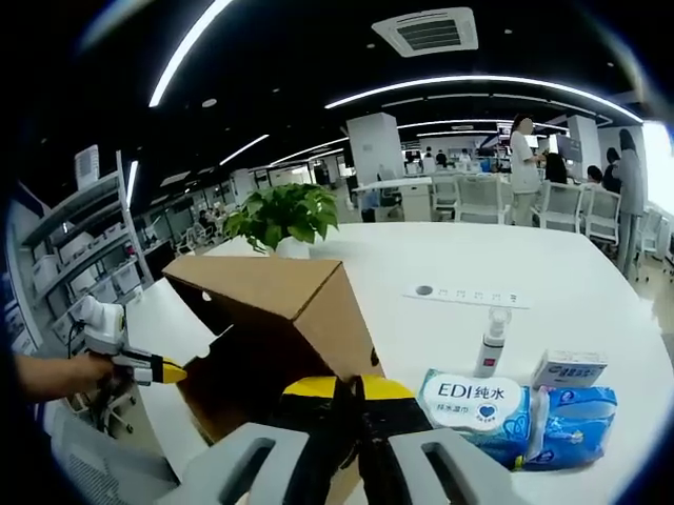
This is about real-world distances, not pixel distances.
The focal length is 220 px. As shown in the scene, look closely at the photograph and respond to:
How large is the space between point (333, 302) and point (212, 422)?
330 mm

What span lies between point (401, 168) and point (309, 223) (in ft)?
16.924

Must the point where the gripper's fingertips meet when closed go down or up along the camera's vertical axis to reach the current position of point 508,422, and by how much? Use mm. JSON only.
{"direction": "down", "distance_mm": 91}

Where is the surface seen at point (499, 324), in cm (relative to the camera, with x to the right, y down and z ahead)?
(17.0, 6.0, 20.3)

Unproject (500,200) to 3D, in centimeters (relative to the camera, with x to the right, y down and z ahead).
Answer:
(137.9, -63.9, 159.8)

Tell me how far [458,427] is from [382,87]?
4.416 m

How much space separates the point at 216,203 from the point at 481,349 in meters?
7.081

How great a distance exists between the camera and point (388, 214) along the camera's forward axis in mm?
4266

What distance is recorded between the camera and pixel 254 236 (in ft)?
2.175

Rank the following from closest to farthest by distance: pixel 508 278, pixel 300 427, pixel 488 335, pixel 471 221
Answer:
pixel 300 427 → pixel 488 335 → pixel 508 278 → pixel 471 221

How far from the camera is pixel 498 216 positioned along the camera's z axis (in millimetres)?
1645

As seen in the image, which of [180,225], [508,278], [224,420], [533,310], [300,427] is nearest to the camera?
[300,427]

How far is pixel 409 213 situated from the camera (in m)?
3.133

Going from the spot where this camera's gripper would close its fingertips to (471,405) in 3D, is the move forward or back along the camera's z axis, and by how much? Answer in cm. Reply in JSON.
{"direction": "forward", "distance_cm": 4.0}

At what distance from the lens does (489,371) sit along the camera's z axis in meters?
0.228

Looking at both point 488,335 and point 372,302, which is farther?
point 372,302

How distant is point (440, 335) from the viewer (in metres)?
0.359

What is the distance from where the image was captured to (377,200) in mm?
4269

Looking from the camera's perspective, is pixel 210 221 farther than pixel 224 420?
Yes

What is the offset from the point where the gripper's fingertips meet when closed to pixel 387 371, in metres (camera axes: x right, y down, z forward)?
(0.049, 0.101, 0.189)

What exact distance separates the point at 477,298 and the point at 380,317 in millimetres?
218

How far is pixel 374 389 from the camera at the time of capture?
0.290 feet

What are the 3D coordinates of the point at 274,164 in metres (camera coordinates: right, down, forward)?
(-2.100, -3.034, 5.585)

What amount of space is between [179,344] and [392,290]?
1.948 ft

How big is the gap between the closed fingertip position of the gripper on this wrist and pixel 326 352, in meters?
0.046

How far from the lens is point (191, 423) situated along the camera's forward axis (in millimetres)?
243

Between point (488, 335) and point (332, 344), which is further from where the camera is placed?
point (488, 335)
